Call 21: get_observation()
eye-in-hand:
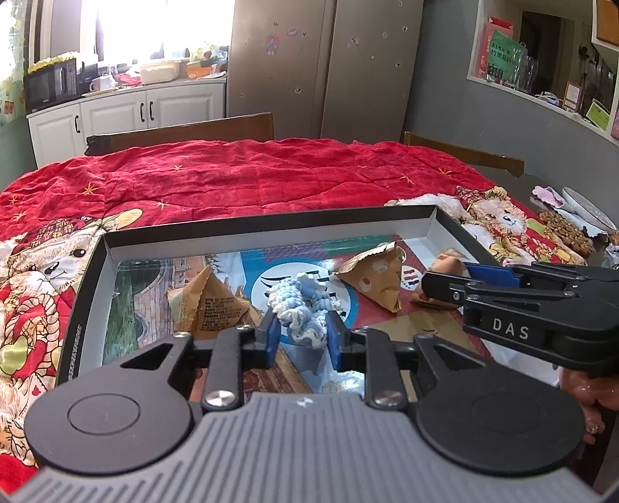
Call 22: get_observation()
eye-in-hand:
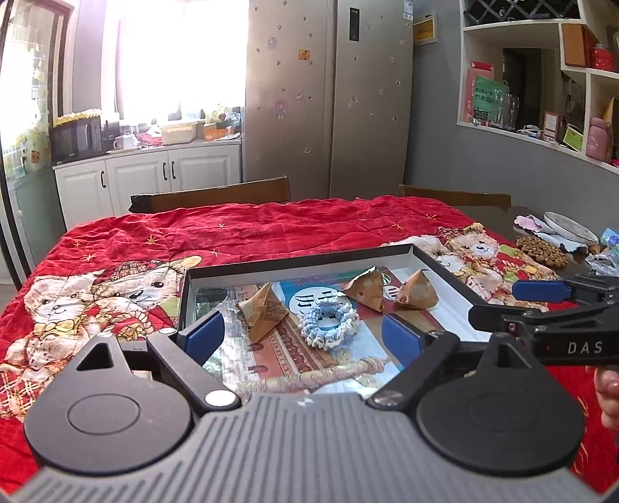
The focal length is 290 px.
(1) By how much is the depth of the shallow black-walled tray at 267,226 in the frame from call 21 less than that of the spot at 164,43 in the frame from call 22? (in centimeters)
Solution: 135.0 centimeters.
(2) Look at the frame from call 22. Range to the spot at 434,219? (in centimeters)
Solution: 60.9 centimeters.
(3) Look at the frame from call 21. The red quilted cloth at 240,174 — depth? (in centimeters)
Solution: 36.0 centimeters.
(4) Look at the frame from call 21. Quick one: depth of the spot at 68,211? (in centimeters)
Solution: 26.7 centimeters.
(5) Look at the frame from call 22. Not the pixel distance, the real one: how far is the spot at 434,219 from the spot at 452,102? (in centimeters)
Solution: 98.7 centimeters.
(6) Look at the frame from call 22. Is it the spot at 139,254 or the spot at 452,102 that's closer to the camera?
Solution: The spot at 139,254.
